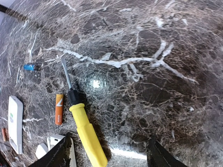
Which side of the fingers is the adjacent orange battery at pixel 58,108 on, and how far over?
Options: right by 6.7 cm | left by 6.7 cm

left by 6.7 cm

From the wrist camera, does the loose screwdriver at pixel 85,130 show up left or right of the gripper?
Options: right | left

left

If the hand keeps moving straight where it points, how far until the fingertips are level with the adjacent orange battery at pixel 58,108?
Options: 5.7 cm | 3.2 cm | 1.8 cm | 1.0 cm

5.7 cm

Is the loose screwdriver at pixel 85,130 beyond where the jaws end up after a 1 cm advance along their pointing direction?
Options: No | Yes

Yes

